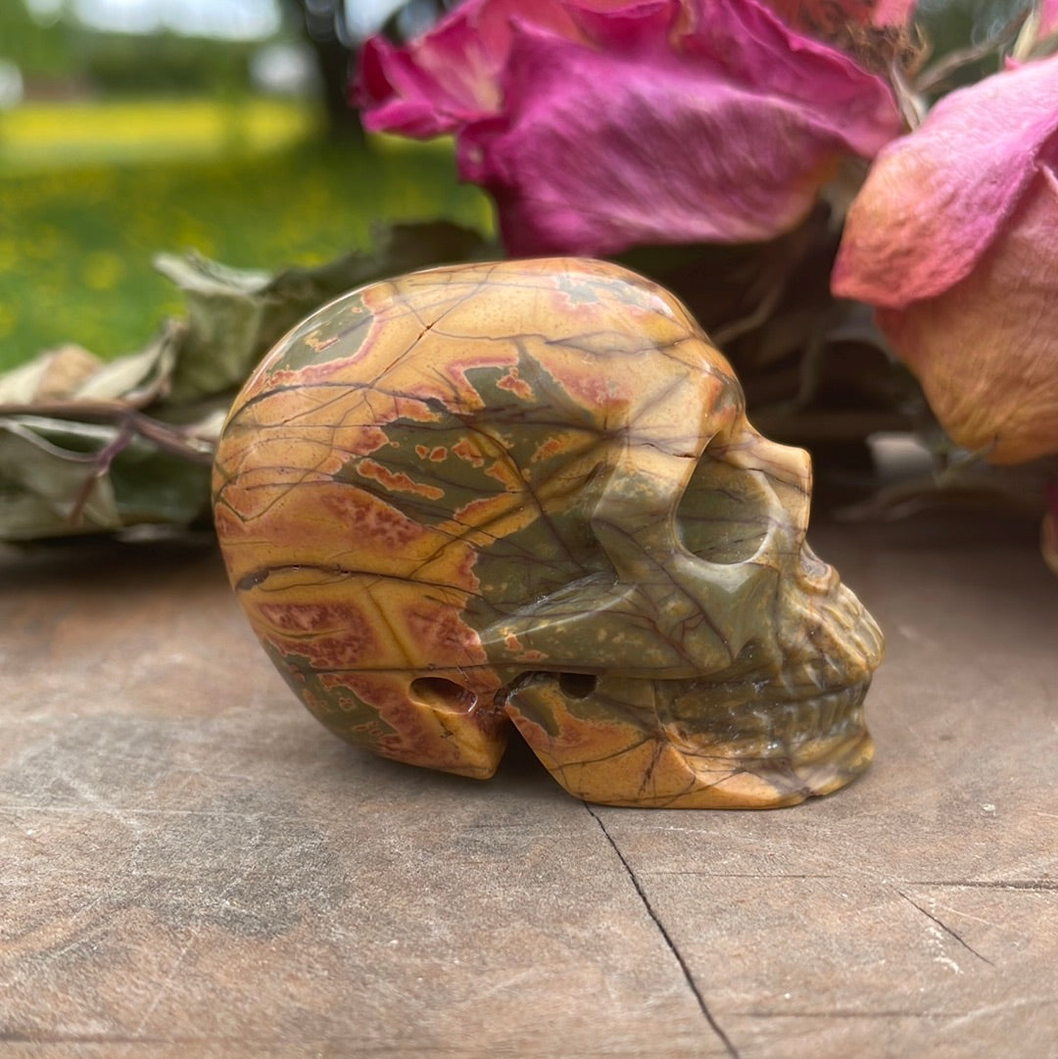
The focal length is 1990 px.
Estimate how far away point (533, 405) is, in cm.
14.0
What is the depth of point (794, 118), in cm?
17.2
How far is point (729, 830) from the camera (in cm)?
14.4
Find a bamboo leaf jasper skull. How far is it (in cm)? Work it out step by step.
Pixel: (543, 540)
Opposite edges: (251, 381), (871, 746)
Apparent size = sqrt((871 - 251)**2 + (746 - 381)**2) = 719 px
Actual size ~ 5.2 cm
Depth = focal length * actual size / apparent size = 1990 * 5.2 / 719 = 14.4 cm
